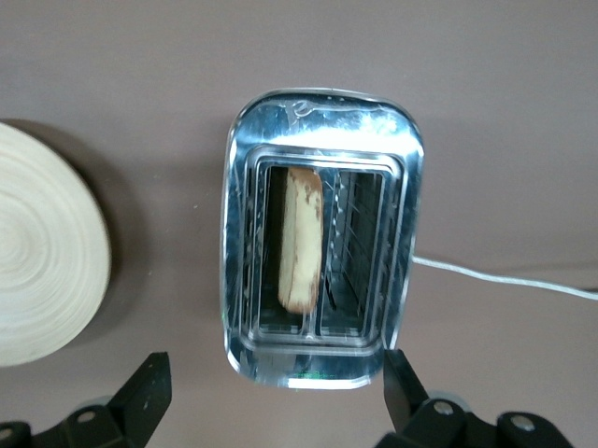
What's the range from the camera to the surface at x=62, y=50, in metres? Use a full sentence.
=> The surface at x=62, y=50 has a depth from the camera of 0.408 metres.
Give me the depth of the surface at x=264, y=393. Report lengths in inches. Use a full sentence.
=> Measured from the camera, the surface at x=264, y=393 is 20.6 inches away.
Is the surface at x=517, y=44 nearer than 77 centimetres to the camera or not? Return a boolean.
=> true
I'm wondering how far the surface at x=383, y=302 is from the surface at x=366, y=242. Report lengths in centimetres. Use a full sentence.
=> distance from the surface at x=366, y=242 to the surface at x=383, y=302 is roughly 5.4 centimetres
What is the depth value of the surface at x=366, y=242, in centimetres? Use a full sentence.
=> The surface at x=366, y=242 is at a depth of 32.0 centimetres.
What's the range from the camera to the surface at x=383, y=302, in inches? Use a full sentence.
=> The camera sees the surface at x=383, y=302 at a depth of 12.2 inches.
